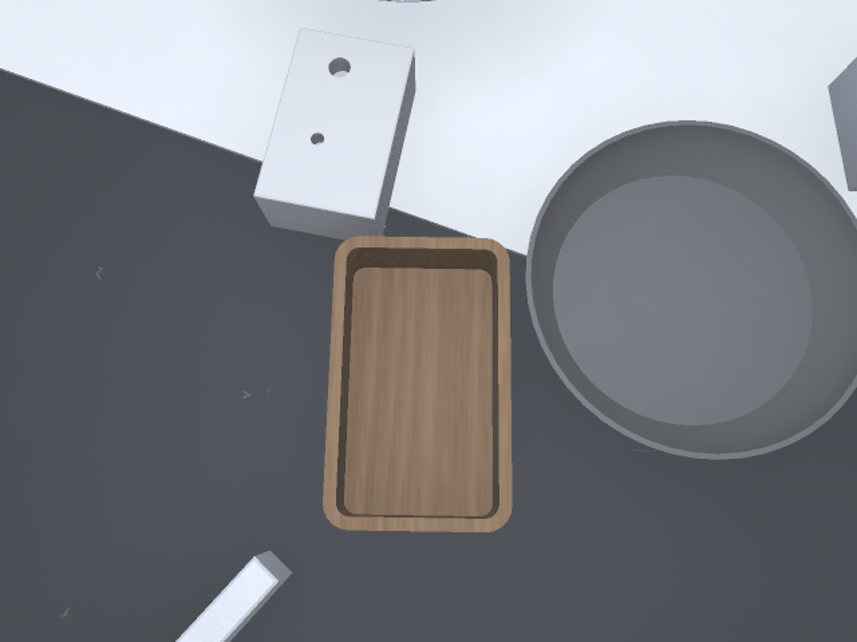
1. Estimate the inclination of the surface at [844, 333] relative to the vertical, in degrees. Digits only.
30
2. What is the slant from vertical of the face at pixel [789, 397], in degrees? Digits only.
37
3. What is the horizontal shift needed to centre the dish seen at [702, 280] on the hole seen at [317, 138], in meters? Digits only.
0.13
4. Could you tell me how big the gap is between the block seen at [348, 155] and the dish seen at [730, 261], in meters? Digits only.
0.05
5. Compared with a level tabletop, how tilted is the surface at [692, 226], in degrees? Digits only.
0
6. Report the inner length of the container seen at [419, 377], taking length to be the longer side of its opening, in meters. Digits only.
0.08
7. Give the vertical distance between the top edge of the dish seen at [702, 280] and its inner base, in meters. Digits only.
0.02
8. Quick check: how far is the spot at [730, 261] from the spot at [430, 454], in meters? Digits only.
0.12
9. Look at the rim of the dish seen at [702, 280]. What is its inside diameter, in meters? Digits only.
0.11
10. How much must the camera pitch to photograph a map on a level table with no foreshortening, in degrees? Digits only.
13
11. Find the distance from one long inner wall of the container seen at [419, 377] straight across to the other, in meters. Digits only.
0.05
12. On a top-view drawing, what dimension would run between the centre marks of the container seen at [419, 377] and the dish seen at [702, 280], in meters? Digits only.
0.09
